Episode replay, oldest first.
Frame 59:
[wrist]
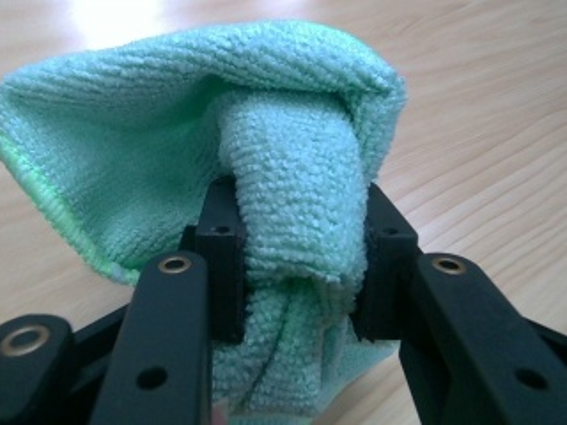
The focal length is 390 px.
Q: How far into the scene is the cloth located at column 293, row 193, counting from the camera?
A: about 8.0 cm
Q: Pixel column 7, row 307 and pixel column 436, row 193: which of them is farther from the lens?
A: pixel column 436, row 193
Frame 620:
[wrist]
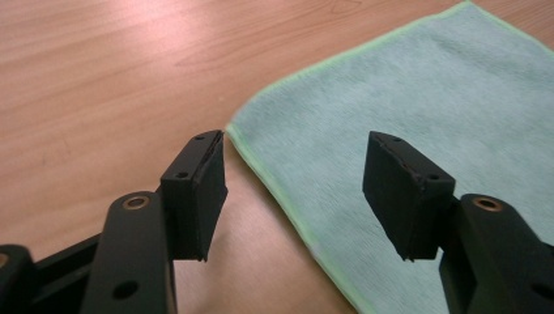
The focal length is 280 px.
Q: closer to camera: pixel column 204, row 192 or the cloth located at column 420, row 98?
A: pixel column 204, row 192
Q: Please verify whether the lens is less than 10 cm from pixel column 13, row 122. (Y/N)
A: N
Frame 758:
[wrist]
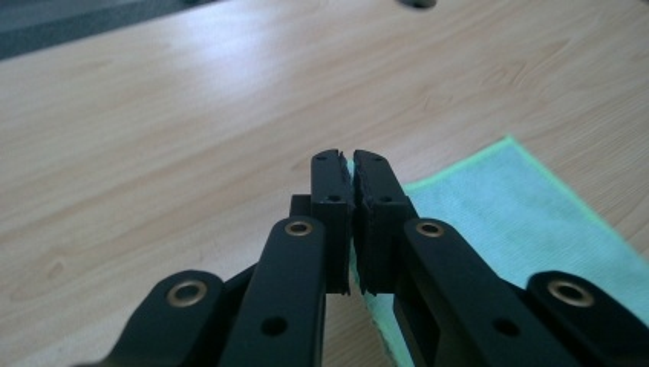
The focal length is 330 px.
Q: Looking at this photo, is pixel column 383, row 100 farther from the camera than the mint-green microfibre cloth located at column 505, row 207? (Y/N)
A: Y
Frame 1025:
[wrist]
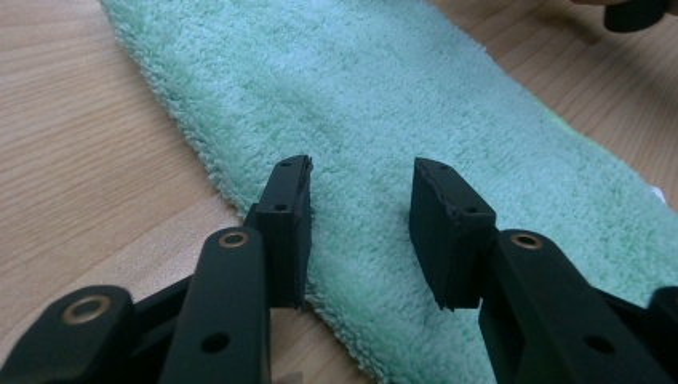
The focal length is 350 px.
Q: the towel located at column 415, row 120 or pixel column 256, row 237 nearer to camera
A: pixel column 256, row 237
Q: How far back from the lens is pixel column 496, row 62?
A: about 16.9 cm
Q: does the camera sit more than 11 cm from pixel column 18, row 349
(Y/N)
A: N
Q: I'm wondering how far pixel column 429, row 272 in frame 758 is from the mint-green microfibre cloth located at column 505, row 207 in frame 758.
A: about 20.6 cm
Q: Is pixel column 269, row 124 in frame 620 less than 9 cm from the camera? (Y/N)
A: N
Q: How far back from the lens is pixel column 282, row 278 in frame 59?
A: about 8.1 cm
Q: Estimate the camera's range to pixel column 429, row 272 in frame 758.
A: about 6.2 cm
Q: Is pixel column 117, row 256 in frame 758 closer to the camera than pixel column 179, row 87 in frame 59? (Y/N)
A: N
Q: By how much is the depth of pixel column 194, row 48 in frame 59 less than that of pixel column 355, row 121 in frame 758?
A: 18.0 cm
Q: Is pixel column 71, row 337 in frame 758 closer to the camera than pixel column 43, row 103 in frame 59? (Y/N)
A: N
